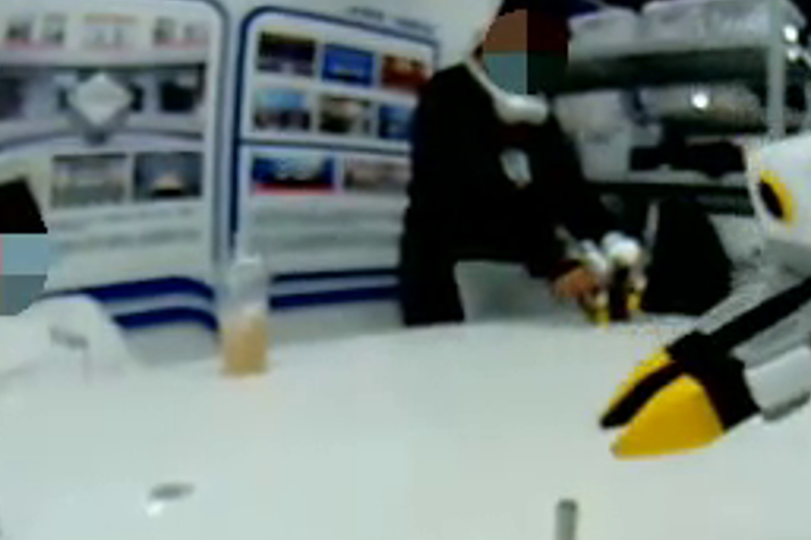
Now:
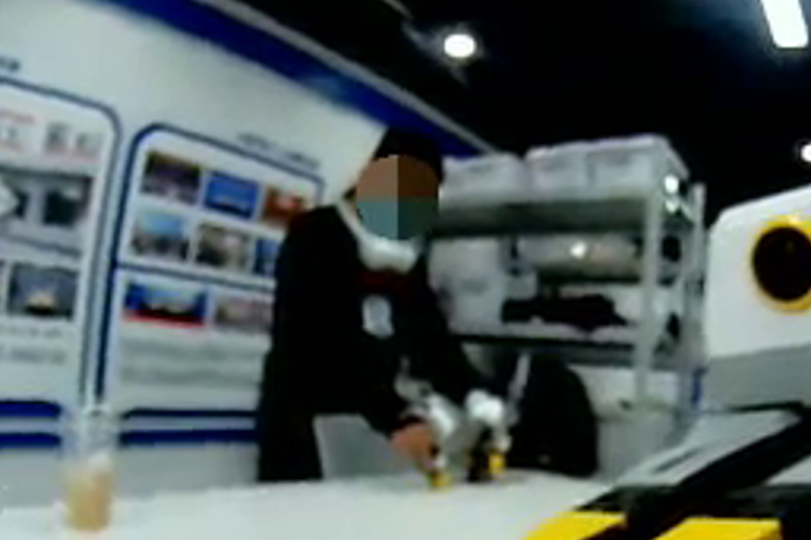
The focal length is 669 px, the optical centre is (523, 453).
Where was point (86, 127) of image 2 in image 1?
[192, 19]
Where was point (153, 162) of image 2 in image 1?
[265, 42]
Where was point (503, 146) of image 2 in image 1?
[617, 1]
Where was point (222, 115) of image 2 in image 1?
out of view
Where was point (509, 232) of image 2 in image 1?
[630, 83]
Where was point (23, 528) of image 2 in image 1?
[184, 378]
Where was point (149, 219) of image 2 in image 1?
[268, 95]
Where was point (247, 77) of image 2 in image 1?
out of view
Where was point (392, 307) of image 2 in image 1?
[529, 158]
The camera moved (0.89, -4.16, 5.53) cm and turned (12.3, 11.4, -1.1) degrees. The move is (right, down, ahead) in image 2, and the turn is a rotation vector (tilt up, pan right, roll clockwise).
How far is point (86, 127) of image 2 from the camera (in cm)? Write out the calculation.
Same point in image 1: (192, 19)
Lens distortion: too large to triangulate
Depth ≈ 169.7 cm
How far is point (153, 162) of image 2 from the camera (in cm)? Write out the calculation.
Same point in image 1: (265, 42)
Lens distortion: too large to triangulate
Depth ≈ 195.9 cm
